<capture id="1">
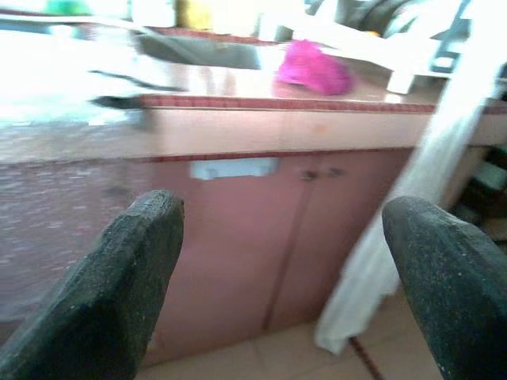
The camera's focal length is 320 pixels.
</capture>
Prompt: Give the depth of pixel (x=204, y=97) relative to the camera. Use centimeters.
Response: About 41.9 cm

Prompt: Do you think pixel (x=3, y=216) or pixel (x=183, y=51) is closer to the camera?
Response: Pixel (x=3, y=216)

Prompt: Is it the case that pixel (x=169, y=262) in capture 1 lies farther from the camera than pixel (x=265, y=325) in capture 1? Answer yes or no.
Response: No

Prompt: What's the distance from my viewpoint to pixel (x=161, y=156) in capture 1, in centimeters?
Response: About 43.0 cm

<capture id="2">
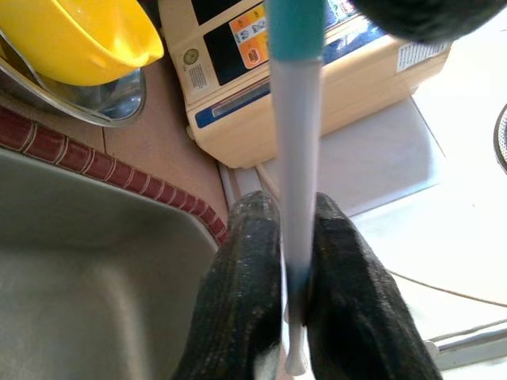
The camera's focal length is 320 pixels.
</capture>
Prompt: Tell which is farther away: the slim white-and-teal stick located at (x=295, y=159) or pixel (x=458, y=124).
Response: Pixel (x=458, y=124)

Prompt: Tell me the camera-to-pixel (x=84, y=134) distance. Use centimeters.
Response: About 21.0 cm

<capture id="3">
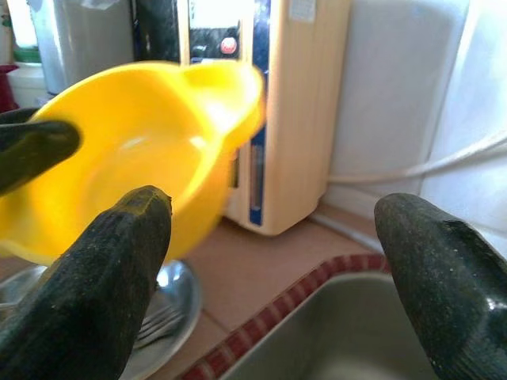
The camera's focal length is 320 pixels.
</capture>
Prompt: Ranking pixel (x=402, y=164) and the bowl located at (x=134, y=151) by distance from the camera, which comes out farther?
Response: Pixel (x=402, y=164)

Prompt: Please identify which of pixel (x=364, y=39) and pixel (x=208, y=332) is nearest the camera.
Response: Pixel (x=208, y=332)

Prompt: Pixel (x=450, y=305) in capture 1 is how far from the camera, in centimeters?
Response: About 6.9 cm

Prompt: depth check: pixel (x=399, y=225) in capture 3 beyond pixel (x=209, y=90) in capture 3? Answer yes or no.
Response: No

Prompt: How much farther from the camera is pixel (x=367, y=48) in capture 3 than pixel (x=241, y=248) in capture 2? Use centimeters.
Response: 32.5 cm

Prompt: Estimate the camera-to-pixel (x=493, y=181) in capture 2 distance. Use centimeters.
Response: About 38.4 cm

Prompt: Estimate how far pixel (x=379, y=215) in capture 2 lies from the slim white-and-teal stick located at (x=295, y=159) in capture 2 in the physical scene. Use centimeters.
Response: About 39.0 cm

